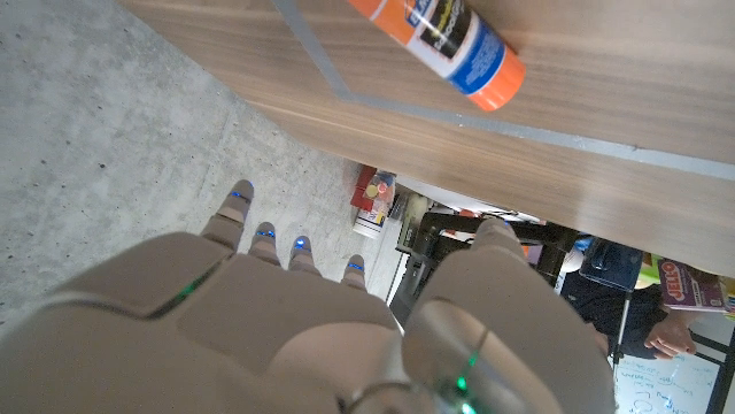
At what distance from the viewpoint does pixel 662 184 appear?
19.6cm

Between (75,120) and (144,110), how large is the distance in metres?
0.063

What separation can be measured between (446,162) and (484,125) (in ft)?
0.404

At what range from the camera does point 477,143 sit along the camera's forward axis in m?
0.252

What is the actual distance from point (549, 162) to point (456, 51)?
0.564 feet

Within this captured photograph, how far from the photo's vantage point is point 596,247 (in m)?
0.500

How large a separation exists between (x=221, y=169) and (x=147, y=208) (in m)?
0.115

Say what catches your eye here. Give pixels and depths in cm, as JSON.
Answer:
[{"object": "glue stick", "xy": [453, 41], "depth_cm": 11.4}]

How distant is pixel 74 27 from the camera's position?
0.249 m

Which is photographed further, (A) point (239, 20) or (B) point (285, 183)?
(B) point (285, 183)

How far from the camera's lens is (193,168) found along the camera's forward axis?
38.6 centimetres

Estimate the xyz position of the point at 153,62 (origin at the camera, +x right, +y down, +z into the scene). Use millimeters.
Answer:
(-254, -169, 309)

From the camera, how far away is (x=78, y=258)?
0.302 m

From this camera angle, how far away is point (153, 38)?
304 mm

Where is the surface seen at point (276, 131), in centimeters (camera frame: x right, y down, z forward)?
(-17.4, -15.2, 51.3)

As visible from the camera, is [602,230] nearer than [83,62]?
No

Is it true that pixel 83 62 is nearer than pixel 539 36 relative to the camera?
No

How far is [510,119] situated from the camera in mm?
192
